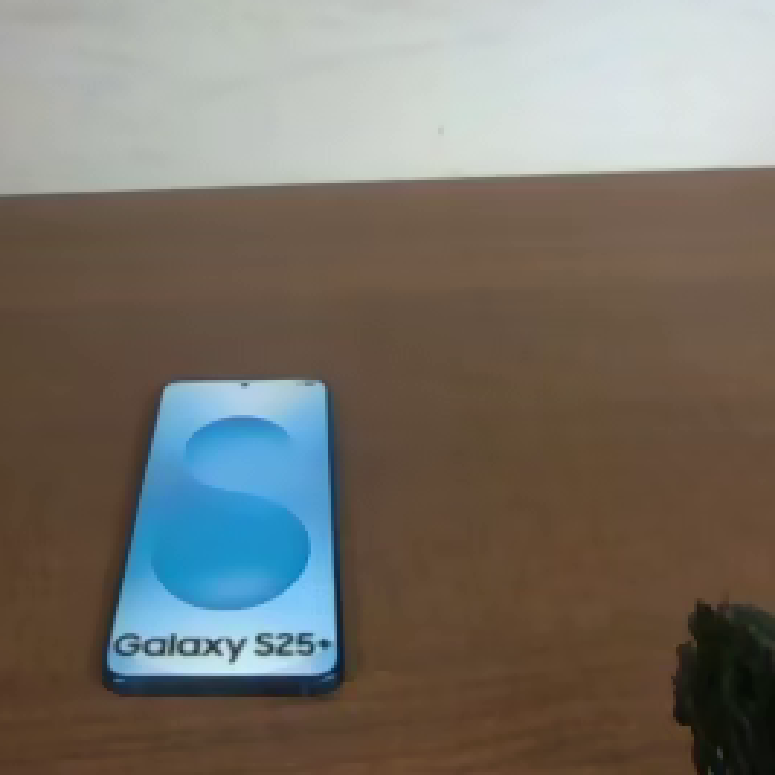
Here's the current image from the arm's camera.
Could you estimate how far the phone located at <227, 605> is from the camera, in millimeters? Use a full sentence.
Along the camera's viewing axis, the phone located at <227, 605> is 317 millimeters out.
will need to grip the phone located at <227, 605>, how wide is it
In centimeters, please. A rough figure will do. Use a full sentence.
Width-wise, the phone located at <227, 605> comes in at 7 centimeters.
